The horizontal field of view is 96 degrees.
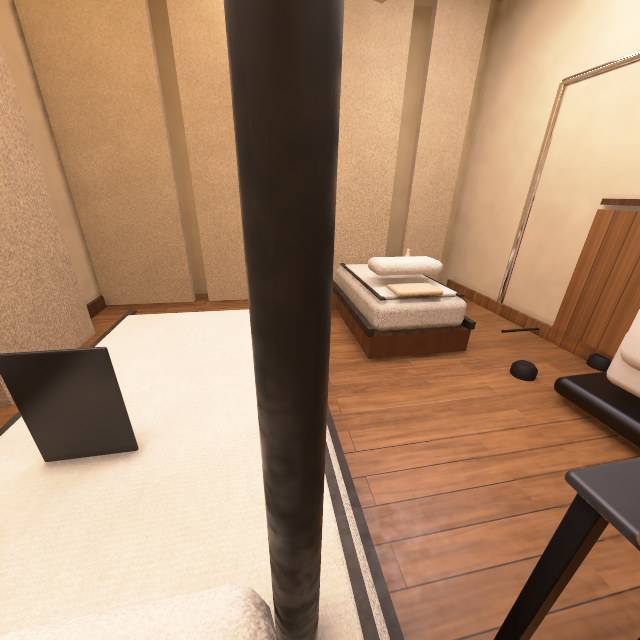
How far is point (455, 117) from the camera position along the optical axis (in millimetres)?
2832

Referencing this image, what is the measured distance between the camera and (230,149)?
8.479 feet

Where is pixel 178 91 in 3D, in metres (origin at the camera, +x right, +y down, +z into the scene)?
(-1.280, -2.066, 2.602)

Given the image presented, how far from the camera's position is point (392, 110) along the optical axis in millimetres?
2705

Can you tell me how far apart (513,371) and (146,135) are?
3406 millimetres

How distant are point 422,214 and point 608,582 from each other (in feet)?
9.880

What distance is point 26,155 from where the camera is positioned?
5.843 feet

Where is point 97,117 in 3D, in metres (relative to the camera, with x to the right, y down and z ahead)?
(-1.799, -1.637, 2.326)

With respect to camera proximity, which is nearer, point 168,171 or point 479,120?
point 168,171

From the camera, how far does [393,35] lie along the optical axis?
2.479 m

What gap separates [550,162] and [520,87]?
2.760 ft

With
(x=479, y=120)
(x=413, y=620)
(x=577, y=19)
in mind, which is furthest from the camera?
(x=479, y=120)

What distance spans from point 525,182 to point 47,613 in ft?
11.806

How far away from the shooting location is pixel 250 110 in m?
0.161

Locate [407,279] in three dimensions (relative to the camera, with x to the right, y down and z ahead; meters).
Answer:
(0.737, -0.341, 2.424)

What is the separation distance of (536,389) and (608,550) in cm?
97.8

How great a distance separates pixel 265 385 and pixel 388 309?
72.00 inches

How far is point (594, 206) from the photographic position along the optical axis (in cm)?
208.5

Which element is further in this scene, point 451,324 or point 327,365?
point 451,324

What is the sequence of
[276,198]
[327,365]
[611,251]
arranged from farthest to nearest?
[611,251], [327,365], [276,198]

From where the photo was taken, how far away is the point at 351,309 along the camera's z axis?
7.684 ft

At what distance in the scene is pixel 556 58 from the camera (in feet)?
7.499

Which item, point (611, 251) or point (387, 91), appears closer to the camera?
point (611, 251)
